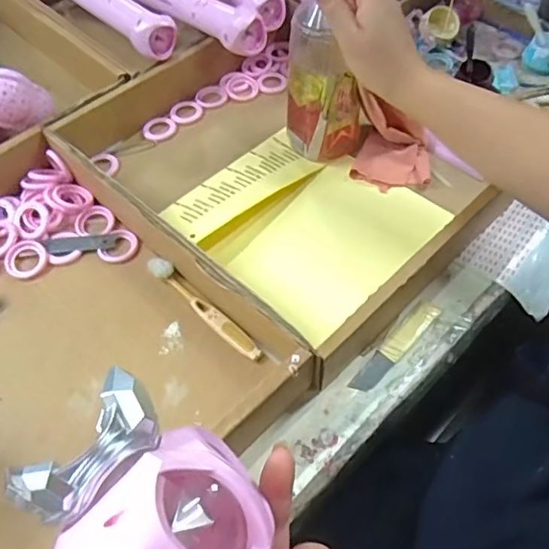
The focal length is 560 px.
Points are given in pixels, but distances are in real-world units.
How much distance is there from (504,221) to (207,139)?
0.321m

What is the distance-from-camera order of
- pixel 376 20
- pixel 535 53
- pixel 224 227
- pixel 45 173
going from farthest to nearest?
pixel 535 53
pixel 45 173
pixel 224 227
pixel 376 20

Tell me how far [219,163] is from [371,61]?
0.676ft

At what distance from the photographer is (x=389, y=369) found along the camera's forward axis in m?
0.451

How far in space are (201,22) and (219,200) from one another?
226 millimetres

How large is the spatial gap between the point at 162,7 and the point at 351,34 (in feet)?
1.001

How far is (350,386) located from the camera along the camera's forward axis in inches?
17.48

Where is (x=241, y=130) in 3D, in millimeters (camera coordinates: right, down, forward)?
(-36, -160, 622)

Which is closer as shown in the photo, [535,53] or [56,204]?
[56,204]

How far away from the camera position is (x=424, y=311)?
0.477 metres

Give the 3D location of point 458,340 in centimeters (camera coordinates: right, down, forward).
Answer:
(15.4, 5.6, 46.3)

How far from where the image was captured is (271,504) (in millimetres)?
258

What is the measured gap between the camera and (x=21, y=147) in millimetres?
557

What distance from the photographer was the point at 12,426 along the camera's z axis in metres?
0.434

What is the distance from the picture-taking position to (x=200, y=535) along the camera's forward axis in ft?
0.734

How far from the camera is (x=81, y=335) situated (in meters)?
0.477

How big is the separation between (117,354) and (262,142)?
0.281 metres

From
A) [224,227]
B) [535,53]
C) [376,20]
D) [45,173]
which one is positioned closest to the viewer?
[376,20]

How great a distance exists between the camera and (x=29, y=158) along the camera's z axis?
0.563m

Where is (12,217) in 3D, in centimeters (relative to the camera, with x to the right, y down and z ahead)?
(-25.2, -5.5, 54.1)

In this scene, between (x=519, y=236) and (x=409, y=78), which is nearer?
(x=409, y=78)

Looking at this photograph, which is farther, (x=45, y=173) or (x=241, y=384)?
(x=45, y=173)

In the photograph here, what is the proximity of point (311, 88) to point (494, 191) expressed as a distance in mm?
189
